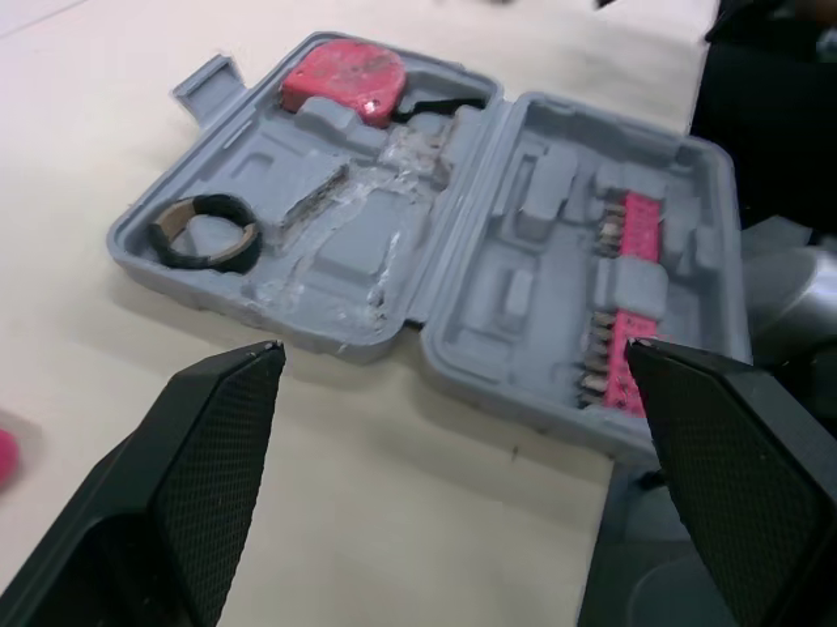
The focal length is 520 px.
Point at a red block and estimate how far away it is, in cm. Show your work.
Position in the image: (358, 75)
Edges: (291, 70), (402, 90)
Span in pixels = √((402 - 291)² + (90 - 70)²) = 113 px
Real span ≈ 6.0 cm
Depth = focal length × real span / span in pixels = 520 × 6.0 / 113 = 27.6 cm
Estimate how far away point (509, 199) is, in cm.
25.0
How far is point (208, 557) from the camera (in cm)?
6.7
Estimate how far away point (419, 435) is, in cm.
18.9
